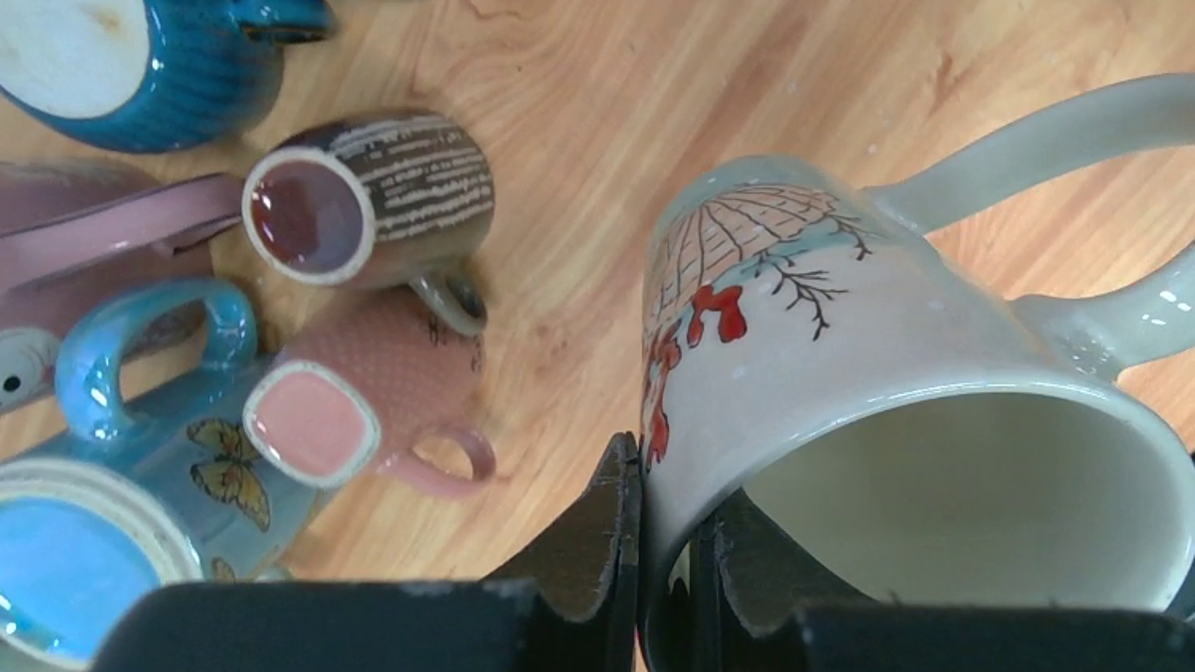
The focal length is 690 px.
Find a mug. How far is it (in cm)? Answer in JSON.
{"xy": [371, 191], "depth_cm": 20.6}
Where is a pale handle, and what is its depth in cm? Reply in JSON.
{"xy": [1152, 318], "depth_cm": 10.2}
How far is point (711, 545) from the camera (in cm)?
8.8
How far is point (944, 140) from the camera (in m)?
0.28
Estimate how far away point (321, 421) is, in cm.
22.9
